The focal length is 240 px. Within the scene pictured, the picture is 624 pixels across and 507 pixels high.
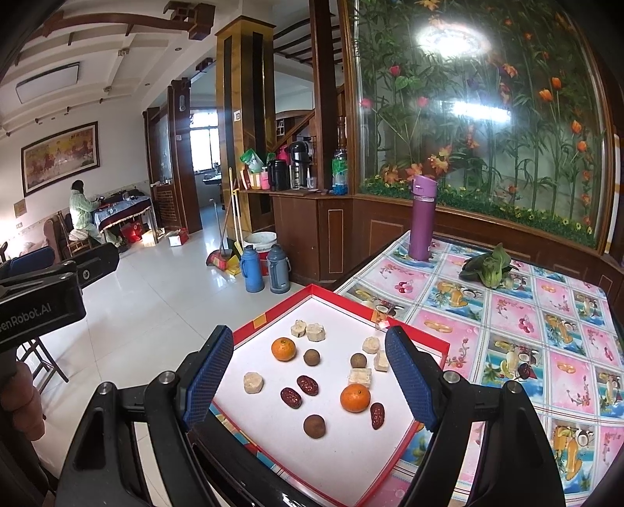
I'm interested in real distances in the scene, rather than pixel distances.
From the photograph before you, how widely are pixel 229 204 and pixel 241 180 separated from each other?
10.65 inches

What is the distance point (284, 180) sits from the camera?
1.743 meters

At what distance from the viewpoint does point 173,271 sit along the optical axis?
223.7 cm

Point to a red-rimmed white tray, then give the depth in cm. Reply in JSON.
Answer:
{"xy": [425, 340], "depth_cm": 31.2}

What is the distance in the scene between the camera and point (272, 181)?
1712mm

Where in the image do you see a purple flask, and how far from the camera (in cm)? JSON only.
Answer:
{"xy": [422, 218], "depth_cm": 55.4}

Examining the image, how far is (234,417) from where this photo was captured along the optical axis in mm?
224

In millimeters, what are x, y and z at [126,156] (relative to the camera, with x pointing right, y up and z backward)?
(-3497, 2059, -3264)

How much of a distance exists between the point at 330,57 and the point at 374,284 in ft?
5.758

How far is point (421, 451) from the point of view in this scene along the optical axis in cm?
17.8

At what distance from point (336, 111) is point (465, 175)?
3.286ft

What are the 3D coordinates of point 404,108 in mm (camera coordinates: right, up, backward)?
(578, 940, -1147)

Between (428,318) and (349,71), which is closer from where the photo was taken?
(428,318)

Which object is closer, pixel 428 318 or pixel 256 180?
pixel 428 318

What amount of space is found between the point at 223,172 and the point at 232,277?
102.6cm

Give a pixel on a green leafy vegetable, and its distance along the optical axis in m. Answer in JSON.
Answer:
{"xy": [488, 267], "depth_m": 0.434}

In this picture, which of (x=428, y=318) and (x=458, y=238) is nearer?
(x=428, y=318)

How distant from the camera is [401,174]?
1.337 metres

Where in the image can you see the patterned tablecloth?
(546, 351)

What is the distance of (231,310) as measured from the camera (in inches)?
64.89

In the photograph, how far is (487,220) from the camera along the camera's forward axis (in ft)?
3.432
